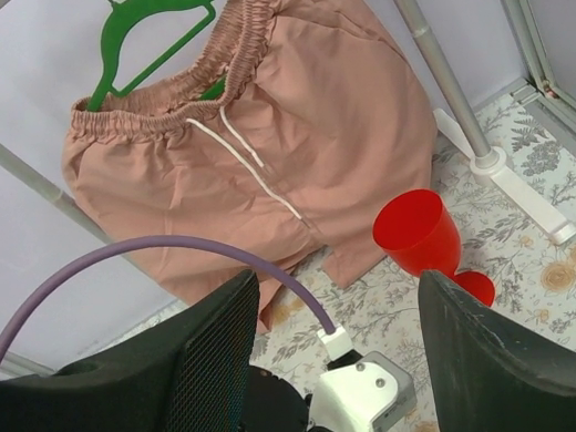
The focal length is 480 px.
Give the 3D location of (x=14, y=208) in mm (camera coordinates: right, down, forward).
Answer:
(-455, -12, 856)

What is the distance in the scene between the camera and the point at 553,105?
0.718 m

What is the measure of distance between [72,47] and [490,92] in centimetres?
65.9

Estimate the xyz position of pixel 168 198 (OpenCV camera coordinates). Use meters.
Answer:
(-0.152, -0.022, 0.644)

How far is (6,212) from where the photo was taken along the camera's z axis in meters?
0.858

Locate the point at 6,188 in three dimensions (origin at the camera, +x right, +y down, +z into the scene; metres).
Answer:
(-0.456, -0.044, 0.832)

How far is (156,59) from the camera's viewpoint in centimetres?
55.7

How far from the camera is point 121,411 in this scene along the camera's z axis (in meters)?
0.061

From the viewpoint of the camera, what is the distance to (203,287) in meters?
0.735

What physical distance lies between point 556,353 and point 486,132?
740mm

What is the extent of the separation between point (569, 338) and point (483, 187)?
0.872 ft

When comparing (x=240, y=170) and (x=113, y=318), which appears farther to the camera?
(x=113, y=318)

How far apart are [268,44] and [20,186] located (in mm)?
528

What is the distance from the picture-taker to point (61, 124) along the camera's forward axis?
0.772 metres

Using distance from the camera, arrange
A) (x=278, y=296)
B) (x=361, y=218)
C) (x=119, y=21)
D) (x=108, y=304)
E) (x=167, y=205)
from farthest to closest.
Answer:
(x=108, y=304)
(x=278, y=296)
(x=361, y=218)
(x=167, y=205)
(x=119, y=21)

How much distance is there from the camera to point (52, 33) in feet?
2.264

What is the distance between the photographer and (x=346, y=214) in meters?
0.690

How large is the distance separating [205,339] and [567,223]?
1.867ft

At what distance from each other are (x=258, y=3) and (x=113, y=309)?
29.39 inches

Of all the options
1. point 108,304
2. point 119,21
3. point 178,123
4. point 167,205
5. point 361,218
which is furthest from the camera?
point 108,304

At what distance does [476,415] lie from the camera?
8.4 cm

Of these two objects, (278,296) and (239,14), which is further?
(278,296)

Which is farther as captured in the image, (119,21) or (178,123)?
(178,123)
